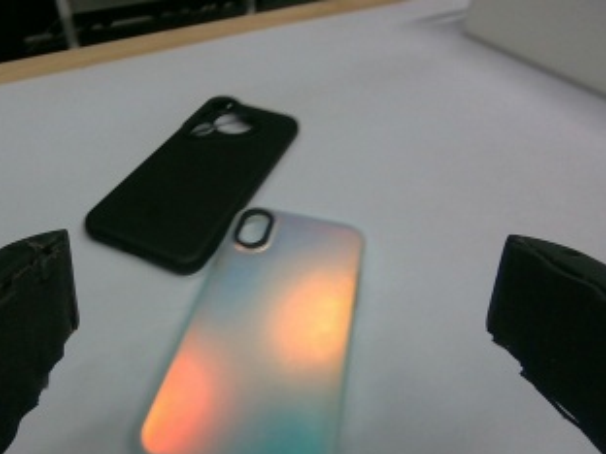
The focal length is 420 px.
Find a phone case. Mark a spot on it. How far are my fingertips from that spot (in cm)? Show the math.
Where the fingertips would meet: at (278, 261), depth ≈ 11.4 cm
Phone case: at (243, 410), depth ≈ 17.5 cm
Ahead = object depth - fingertip depth = 17.5 - 11.4 = 6.1 cm
Right of the fingertips ≈ -0.9 cm
Down from the fingertips ≈ 6.6 cm
Distance = √(ahead² + right² + down²) = √(6.1² + (-0.9)² + 6.6²) = 9.0 cm
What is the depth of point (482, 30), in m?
0.437
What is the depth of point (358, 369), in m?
0.189
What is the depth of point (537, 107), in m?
0.355
